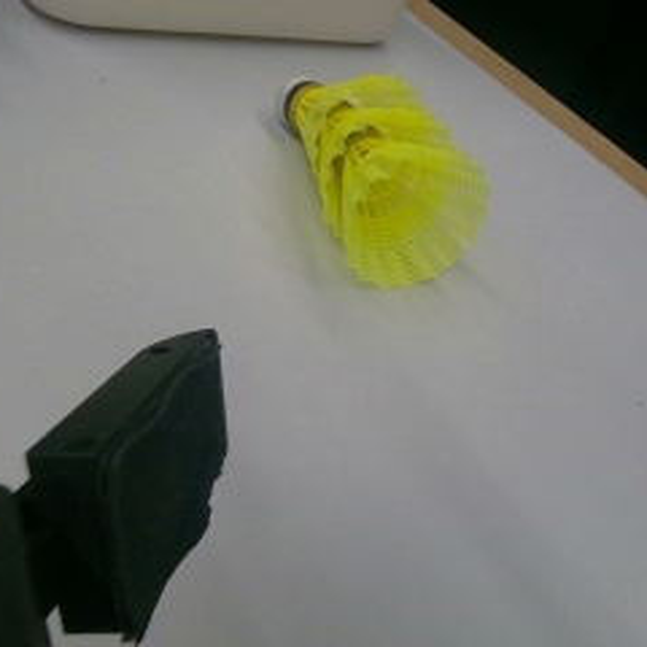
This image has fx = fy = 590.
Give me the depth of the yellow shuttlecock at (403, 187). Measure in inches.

10.3 in

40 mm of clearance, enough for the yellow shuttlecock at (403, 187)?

no

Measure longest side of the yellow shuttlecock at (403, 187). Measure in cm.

9.6 cm

